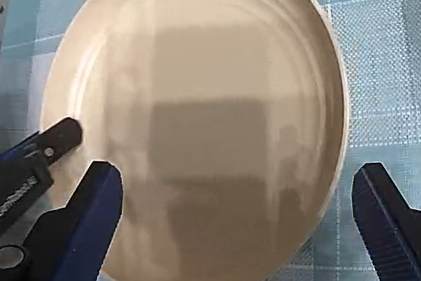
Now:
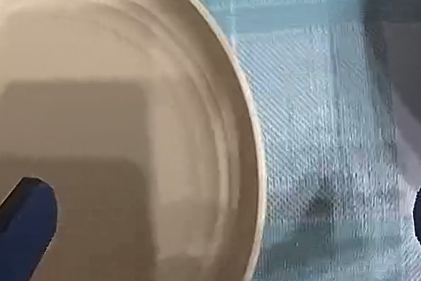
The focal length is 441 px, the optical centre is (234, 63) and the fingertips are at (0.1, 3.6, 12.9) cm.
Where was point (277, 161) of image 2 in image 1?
[364, 98]
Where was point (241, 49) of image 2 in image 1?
[334, 15]
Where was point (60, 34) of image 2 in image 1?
[196, 14]
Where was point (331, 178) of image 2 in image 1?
[405, 109]
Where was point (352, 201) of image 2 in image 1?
out of view
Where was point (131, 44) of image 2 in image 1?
[251, 18]
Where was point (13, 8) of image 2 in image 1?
out of view
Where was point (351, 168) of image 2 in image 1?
out of view
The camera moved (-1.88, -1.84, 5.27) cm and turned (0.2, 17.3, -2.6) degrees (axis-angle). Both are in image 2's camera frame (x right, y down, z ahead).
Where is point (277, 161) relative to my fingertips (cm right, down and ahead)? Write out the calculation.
Same point in image 1: (364, 98)
Lens distortion: small
Without the rotation = (364, 98) rotated by (-0.2, -17.3, 2.6) degrees = (226, 101)
Parallax in y = 101 - 161 = -60 px
Pixels from centre = 101 - 63 = 38 px
Depth = (focal length × move down - pixels from centre × move ahead) / parallax = (441 × (-1.84) - 38 × 5.27) / (-60) = (-811.44 - 200.26) / (-60) = -1011.7 / (-60) = 16.9 cm
Right of the camera = (x - centre x) × depth / focal length = (277 - 234) × 16.9 / 441 = 1.6 cm
Down from the camera = (y - centre y) × depth / focal length = (161 - 63) × 16.9 / 441 = 3.8 cm
Offset = (right, down, depth) - fingertips = (1.6, 3.8, 16.9) - (0.1, 3.6, 12.9) = (1.5, 0.2, 4.0) cm
If I closed now, would that point be between the fingertips? no
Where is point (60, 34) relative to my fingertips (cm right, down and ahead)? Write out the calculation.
Same point in image 1: (196, 14)
Lens distortion: significant, but it mostly cancels in the depth
Without the rotation = (196, 14) rotated by (-0.2, -17.3, 2.6) degrees = (56, 7)
Parallax in y = 7 - 34 = -27 px
Pixels from centre = 7 - 63 = -56 px
Depth = (focal length × move down - pixels from centre × move ahead) / parallax = (441 × (-1.84) - (-56) × 5.27) / (-27) = (-811.44 - (-295.12)) / (-27) = -516.32 / (-27) = 19.1 cm
Right of the camera ≈ -8.0 cm
Down from the camera ≈ -1.3 cm
Offset = (right, down, depth) - fingertips = (-8.0, -1.3, 19.1) - (0.1, 3.6, 12.9) = (-8.1, -4.9, 6.2) cm
If I closed now, would that point be between the fingertips? no
